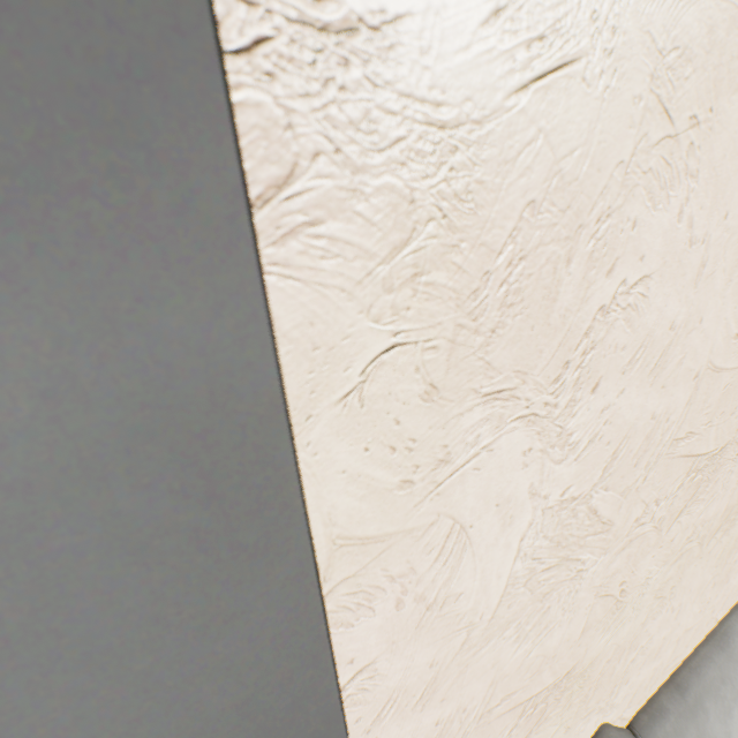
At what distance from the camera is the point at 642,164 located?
1.60ft

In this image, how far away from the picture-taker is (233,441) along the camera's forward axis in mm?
302

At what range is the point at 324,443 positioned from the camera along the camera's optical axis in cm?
38

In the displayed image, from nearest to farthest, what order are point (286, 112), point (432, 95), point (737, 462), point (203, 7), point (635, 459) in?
point (203, 7) < point (286, 112) < point (432, 95) < point (635, 459) < point (737, 462)

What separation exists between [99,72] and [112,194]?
2.4 inches

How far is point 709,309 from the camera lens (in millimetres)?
711

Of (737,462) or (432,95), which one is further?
(737,462)

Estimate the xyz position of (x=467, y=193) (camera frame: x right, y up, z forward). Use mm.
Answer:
(100, 178, 373)

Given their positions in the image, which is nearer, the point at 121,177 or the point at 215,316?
the point at 121,177

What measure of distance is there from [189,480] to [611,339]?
0.61m

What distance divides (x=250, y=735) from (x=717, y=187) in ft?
3.30

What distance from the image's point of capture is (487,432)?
0.50 meters

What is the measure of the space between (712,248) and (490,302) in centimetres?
52

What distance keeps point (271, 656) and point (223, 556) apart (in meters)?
0.16

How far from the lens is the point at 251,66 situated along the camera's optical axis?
0.85 ft

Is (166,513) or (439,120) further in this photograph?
(439,120)

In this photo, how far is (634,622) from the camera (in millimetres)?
1094

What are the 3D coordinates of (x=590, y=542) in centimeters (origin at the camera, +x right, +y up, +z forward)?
(46, -36, 77)

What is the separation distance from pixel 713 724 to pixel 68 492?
180 centimetres

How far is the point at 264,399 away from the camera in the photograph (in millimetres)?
304

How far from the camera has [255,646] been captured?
380 mm

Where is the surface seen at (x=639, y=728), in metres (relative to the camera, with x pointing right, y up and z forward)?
(0.77, -1.02, 1.05)

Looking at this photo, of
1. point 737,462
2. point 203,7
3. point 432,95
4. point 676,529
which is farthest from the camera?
point 737,462
